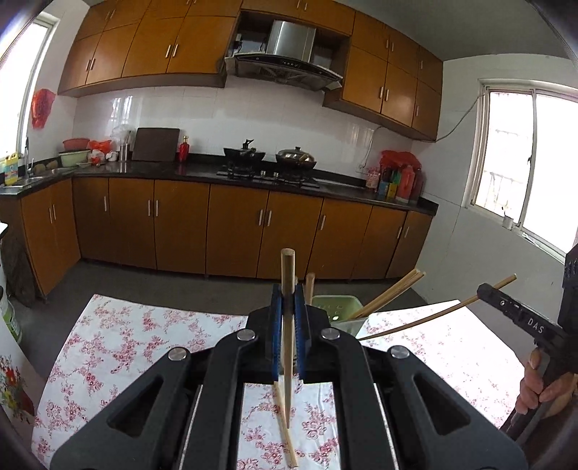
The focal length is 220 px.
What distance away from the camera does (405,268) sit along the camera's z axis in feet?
6.337

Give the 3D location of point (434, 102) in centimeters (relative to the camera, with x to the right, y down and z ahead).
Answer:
(142.2, -129.2, 152.9)

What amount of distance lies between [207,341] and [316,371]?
1.271 feet

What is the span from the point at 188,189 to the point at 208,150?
0.605m

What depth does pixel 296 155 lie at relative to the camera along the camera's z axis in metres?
1.523

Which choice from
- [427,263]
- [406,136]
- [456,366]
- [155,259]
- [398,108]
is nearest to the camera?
[456,366]

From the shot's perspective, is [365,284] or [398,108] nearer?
[398,108]

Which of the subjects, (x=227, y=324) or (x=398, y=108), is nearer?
(x=227, y=324)

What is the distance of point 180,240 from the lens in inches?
54.21

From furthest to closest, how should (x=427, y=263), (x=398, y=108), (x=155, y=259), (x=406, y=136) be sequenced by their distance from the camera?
(x=406, y=136), (x=427, y=263), (x=398, y=108), (x=155, y=259)

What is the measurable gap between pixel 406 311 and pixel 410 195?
5.330ft

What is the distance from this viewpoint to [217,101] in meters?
1.545

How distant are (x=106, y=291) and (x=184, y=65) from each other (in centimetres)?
162.9

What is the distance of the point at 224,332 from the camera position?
412 mm

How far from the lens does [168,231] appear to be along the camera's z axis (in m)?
1.332

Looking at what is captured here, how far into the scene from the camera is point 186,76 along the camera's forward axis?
116.8 centimetres

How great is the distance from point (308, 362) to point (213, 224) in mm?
1410

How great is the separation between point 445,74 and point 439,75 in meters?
0.077

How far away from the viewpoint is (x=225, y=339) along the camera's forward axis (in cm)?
7.3

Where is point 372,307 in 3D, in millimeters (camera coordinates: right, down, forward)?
(133, 113, 321)

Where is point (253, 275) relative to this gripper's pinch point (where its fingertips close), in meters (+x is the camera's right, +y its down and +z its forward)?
(-0.259, 0.262, 1.480)

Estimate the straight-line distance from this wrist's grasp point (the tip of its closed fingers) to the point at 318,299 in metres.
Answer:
0.251

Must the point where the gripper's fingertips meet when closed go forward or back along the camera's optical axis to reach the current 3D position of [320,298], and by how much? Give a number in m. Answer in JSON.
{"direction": "forward", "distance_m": 0.234}

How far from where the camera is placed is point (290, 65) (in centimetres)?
118.9

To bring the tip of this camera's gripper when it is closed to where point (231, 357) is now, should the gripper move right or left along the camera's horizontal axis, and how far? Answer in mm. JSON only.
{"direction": "left", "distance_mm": 19}

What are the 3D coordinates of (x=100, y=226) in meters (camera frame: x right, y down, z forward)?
(-1.352, -0.065, 1.183)
